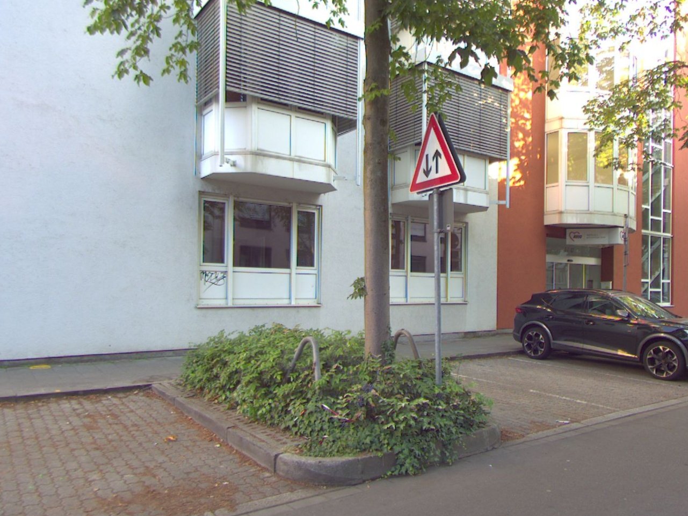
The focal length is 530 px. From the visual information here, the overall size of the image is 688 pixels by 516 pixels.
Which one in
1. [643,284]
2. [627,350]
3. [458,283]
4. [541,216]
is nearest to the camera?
[627,350]

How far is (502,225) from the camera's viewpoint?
1584cm

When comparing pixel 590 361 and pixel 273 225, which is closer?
pixel 590 361

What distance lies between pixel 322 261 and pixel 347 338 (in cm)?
576

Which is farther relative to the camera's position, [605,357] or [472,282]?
[472,282]

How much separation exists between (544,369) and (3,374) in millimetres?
8743

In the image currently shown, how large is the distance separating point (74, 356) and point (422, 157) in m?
6.90

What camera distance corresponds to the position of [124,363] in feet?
28.9

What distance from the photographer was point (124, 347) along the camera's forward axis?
9.40m

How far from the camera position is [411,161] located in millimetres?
5591

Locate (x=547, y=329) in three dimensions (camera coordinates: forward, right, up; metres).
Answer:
(11.08, 4.33, -1.48)

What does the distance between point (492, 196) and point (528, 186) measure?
12.3 ft

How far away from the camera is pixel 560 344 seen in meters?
10.8

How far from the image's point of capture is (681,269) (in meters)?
22.6

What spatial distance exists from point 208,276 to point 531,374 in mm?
6258

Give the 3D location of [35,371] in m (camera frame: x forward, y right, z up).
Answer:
(8.43, -4.85, -1.71)

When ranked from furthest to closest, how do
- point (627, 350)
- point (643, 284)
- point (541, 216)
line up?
1. point (643, 284)
2. point (541, 216)
3. point (627, 350)

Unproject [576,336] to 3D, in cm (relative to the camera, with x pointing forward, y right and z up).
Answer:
(1057, 474, -154)

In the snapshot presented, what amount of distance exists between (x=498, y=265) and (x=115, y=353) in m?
10.7

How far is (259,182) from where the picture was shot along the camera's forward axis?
1096 cm

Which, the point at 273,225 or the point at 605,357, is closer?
the point at 605,357

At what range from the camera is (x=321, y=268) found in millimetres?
11803

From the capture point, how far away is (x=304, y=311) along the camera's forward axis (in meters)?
11.5
